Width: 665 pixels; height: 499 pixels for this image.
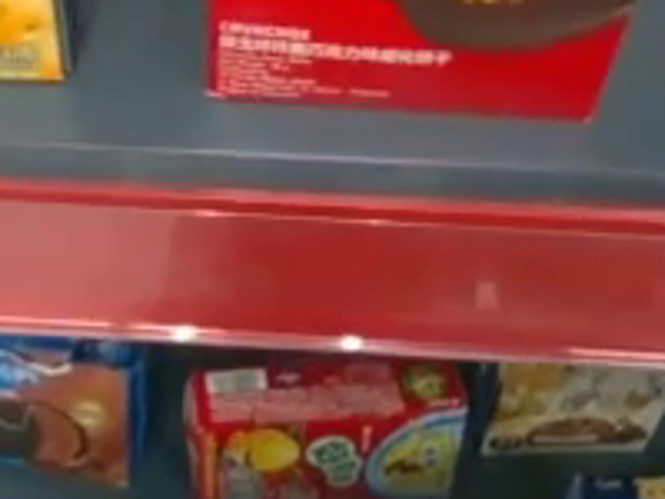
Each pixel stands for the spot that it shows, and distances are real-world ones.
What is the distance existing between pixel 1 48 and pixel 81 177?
0.039m

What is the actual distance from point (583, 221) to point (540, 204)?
0.42 inches

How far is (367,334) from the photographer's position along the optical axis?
10.97 inches

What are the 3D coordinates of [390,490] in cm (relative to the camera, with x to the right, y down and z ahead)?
(3.2, 14.2, 65.0)

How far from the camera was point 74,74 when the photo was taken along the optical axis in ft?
0.914

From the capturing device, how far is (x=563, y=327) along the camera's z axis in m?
0.280

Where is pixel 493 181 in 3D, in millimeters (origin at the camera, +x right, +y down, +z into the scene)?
(38, -16, 271)

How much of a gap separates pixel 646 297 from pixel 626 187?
0.027 meters

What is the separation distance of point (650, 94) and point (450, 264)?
0.072 meters

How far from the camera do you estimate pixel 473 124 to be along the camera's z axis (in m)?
0.280

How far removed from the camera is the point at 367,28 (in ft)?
0.850

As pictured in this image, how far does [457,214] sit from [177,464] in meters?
0.430

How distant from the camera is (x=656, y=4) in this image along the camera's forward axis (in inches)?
12.62

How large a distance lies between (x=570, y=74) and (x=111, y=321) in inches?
5.02

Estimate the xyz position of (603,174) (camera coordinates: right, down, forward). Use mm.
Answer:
(64, -18, 274)

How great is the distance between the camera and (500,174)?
271 mm

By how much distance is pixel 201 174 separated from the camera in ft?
0.873

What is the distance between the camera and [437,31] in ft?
0.850
